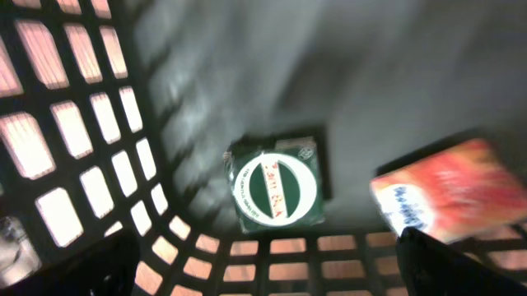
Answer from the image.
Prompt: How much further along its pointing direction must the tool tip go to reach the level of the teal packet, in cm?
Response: 8.4 centimeters

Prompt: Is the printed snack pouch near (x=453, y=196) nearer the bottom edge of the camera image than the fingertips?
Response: no

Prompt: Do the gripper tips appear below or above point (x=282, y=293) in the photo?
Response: above

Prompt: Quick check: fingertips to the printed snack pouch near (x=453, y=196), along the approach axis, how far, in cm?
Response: 6.1 centimeters

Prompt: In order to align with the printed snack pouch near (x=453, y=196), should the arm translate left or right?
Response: right

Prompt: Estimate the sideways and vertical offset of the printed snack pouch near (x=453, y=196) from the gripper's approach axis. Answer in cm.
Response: right: 11.4 centimeters, then down: 2.4 centimeters

